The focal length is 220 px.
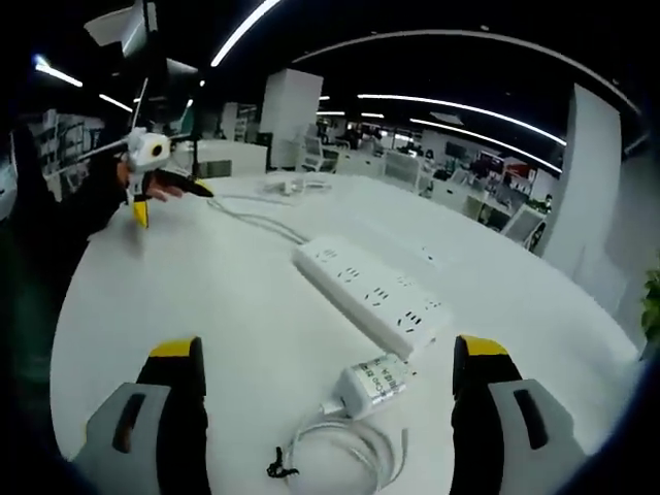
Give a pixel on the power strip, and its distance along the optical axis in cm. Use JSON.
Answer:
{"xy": [373, 292], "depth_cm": 23.0}

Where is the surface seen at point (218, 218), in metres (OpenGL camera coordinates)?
(-0.230, 0.059, -0.410)

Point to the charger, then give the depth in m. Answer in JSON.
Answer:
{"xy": [373, 383], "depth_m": 0.126}

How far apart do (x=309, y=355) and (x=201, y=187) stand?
0.40 meters

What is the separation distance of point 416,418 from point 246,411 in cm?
13.8

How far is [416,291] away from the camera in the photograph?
0.24 metres

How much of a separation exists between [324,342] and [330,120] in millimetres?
5969

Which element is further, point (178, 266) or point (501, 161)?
point (501, 161)

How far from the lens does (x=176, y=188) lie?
1.210 ft

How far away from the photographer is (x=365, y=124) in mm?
4824

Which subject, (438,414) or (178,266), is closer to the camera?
(438,414)

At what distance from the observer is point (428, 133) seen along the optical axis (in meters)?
4.21

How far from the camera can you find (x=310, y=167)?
3.36 m

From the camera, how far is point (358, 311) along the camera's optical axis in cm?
22.2

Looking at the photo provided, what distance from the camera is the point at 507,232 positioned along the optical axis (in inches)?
45.22

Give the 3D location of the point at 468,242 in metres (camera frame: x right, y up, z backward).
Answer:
(0.416, 0.011, -0.556)

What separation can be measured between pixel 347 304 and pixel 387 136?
5460mm

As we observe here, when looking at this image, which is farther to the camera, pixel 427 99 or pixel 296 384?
pixel 427 99

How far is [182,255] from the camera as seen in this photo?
0.901ft
